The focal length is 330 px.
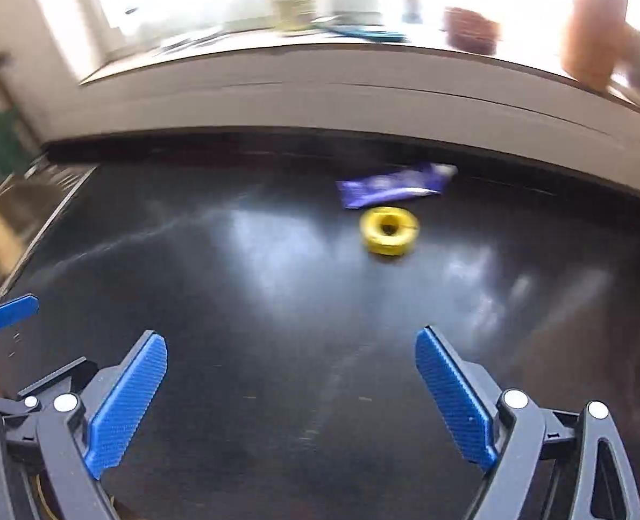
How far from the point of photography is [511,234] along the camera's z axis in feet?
1.189

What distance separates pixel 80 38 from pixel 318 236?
62.3 cm

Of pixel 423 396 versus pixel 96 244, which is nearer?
pixel 423 396

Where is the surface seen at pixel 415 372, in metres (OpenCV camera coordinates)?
(0.090, 0.105, 0.286)

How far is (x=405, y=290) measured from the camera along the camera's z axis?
33.8 centimetres

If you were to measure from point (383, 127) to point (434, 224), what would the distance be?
0.154 metres

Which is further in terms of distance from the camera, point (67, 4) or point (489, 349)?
point (67, 4)

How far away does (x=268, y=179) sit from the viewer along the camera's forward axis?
460 millimetres

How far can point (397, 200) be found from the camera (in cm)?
41.0

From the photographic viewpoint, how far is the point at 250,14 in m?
0.394

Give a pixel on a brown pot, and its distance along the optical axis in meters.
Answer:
(471,29), 0.290 meters

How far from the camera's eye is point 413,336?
1.008 ft

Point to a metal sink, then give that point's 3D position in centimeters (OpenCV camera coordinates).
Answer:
(16,220), at (-79.8, -9.5, 59.4)

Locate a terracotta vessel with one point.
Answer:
(595, 34)

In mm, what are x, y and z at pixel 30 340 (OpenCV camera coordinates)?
(-411, 124, 329)

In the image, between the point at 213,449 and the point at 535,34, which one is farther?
the point at 535,34

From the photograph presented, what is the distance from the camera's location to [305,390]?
0.288 m

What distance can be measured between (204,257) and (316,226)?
14.3 centimetres

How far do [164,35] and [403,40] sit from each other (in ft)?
1.267

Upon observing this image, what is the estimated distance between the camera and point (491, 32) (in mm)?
281
